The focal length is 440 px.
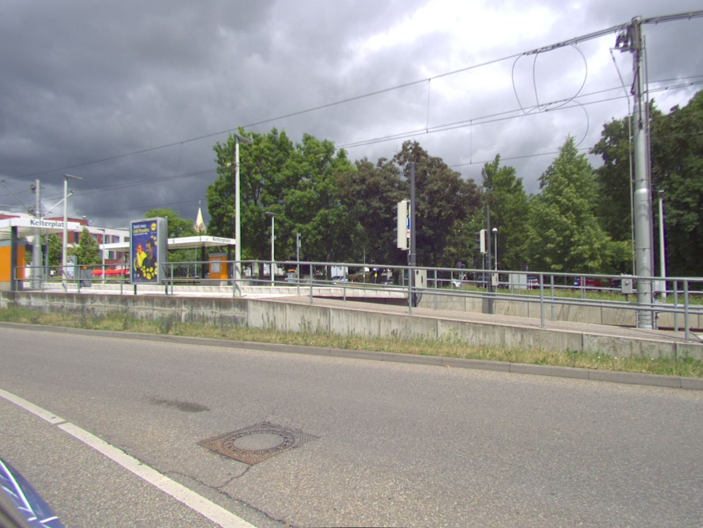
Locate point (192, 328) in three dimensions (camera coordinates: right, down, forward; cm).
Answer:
(-380, 149, 1055)

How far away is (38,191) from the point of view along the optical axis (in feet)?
91.0

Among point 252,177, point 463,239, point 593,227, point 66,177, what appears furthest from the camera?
point 252,177

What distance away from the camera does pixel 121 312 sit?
1268 centimetres

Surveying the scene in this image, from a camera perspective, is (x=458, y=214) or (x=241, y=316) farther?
(x=458, y=214)

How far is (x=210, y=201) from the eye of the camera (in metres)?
35.4

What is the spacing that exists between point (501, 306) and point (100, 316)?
13.3 m

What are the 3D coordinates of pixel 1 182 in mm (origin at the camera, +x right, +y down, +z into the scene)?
(-20474, -4641, 26084)

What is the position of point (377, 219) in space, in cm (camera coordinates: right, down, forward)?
(174, -284, 2910)

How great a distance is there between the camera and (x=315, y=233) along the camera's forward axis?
31268 millimetres

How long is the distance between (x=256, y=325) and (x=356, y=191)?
55.0 feet

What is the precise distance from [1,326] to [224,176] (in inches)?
895

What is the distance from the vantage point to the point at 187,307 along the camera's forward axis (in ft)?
38.0

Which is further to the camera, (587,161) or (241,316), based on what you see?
(587,161)

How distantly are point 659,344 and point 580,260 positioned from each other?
1837 cm

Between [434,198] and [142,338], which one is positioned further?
[434,198]

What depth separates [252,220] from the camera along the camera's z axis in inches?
1323

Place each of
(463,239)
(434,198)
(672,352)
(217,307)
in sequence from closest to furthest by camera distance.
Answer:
1. (672,352)
2. (217,307)
3. (434,198)
4. (463,239)

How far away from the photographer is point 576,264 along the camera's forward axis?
22.9 metres

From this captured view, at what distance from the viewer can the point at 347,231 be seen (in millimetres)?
38242

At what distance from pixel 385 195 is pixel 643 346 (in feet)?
66.7

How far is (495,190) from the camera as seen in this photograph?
31.6 meters

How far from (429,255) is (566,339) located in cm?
1985
